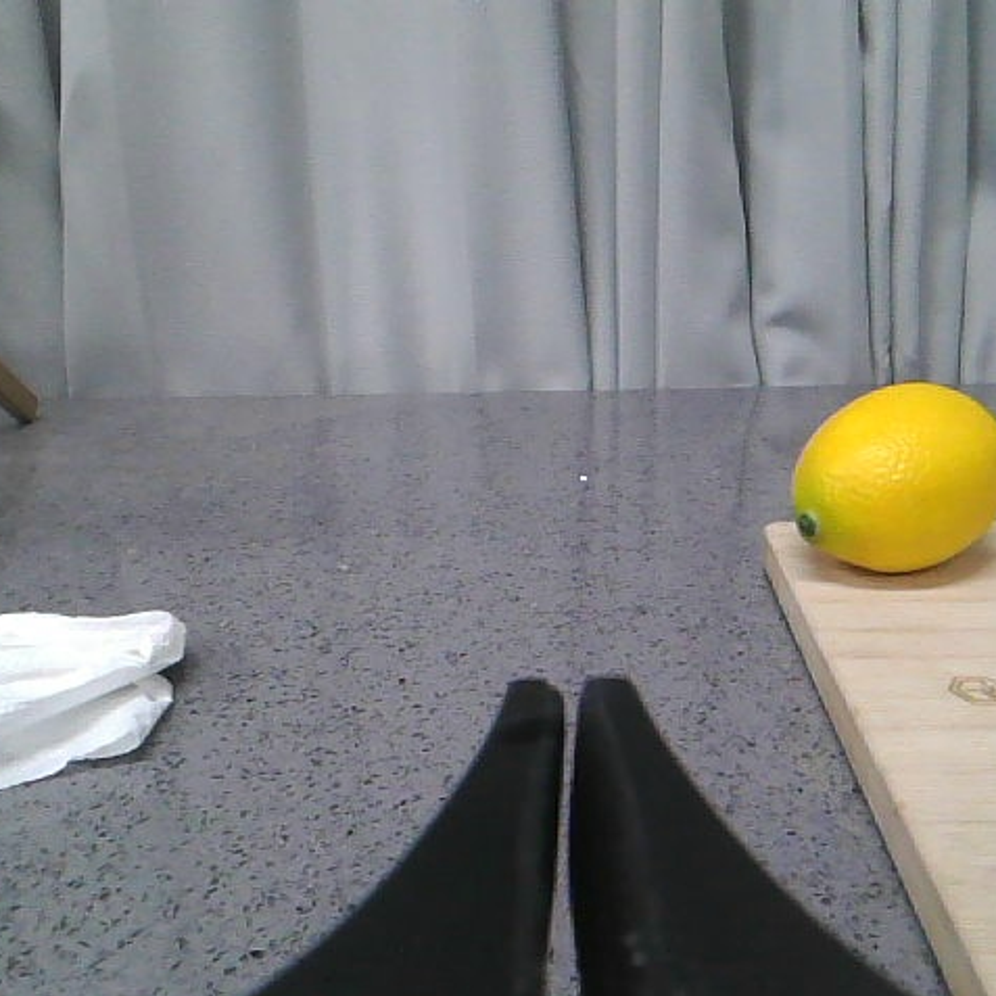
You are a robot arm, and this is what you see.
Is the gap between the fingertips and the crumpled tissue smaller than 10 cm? No
